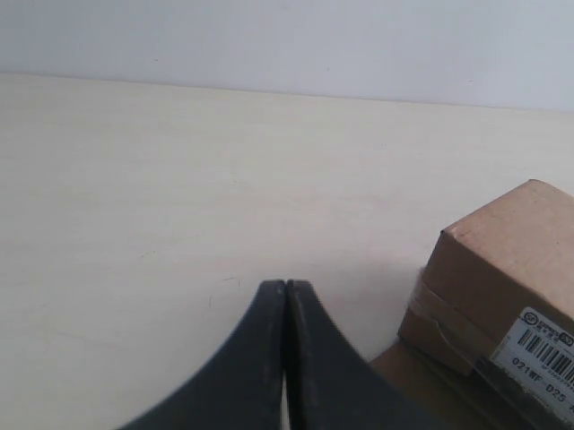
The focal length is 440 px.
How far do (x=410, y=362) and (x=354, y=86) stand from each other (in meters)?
0.488

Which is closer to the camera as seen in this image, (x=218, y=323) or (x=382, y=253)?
(x=218, y=323)

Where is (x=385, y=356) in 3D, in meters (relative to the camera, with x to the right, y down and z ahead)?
(0.071, 0.114, 0.315)

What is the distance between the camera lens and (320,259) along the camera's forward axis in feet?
1.286

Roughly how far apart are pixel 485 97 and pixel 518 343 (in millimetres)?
611

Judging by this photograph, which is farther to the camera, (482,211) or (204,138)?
(204,138)

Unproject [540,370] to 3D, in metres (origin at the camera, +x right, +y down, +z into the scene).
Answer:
(0.139, 0.096, 0.243)

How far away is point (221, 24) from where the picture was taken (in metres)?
0.606

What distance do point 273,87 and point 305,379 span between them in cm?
64.0

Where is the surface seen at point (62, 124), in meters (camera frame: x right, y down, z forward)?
(-0.256, -0.081, 0.512)

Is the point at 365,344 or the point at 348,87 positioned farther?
the point at 348,87

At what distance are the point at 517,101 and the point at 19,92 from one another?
77.4 cm

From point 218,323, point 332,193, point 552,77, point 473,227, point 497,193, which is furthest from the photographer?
point 552,77

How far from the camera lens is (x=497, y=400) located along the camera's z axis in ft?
0.910

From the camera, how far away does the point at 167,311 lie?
32.3 centimetres

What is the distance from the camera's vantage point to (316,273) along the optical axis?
377 mm

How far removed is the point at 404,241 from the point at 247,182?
0.564ft

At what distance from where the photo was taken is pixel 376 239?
1.402 ft

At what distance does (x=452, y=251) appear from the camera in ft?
0.888

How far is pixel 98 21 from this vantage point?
57.7 cm

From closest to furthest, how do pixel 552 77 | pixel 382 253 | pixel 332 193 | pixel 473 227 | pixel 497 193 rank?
pixel 473 227 < pixel 382 253 < pixel 332 193 < pixel 497 193 < pixel 552 77

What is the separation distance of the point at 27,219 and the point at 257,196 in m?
0.206

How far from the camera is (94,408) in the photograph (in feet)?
0.853
